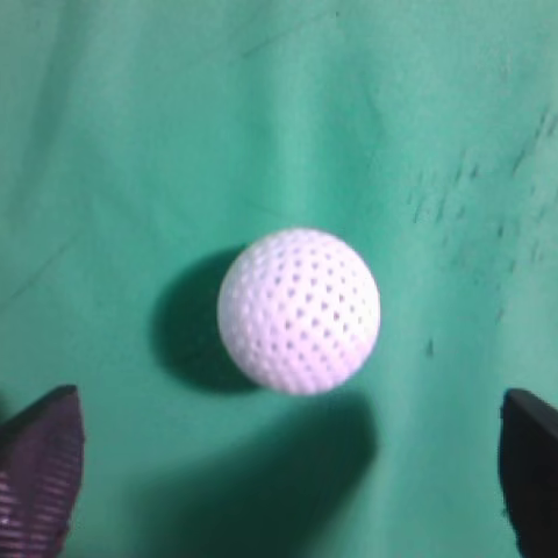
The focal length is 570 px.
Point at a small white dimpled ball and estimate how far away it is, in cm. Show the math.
Position in the image: (298, 305)
Opposite edges: (298, 228), (298, 394)
Size in pixels = 394 - 228 = 166 px
Physical size ~ 4.0 cm
Distance = focal length * physical size / size in pixels = 570 * 4.0 / 166 = 13.7 cm
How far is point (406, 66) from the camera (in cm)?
16.1
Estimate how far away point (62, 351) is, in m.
0.17
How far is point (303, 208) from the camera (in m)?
0.16
